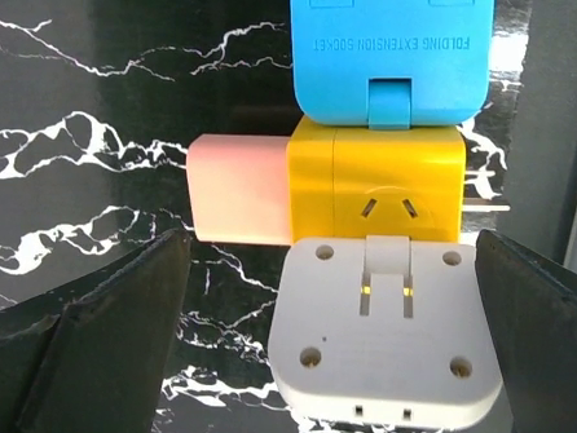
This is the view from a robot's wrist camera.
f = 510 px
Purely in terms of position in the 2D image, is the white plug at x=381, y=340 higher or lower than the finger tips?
Lower
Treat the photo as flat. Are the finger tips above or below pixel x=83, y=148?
Below
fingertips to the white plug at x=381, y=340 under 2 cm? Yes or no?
No
